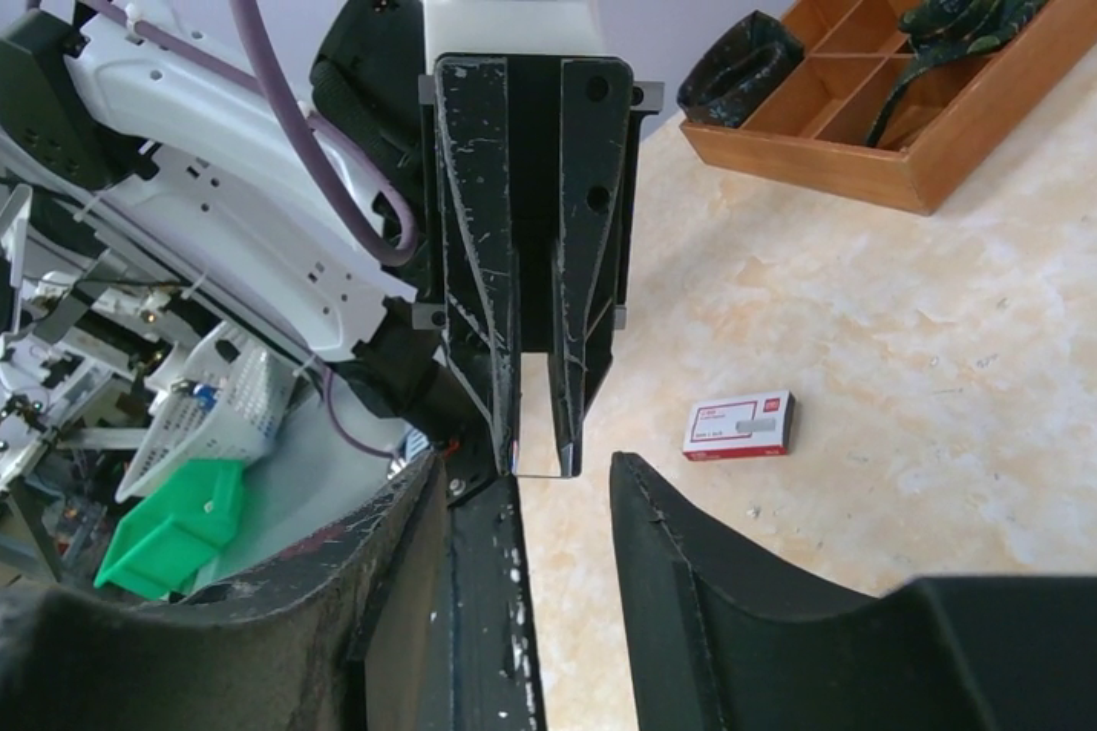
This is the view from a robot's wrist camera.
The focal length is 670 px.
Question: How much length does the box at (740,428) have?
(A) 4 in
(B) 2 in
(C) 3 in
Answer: C

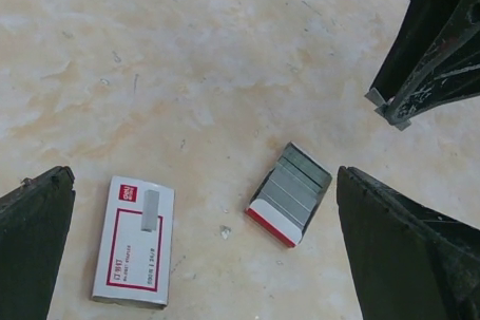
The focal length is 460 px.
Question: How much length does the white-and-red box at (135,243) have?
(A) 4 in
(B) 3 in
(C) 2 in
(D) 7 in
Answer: B

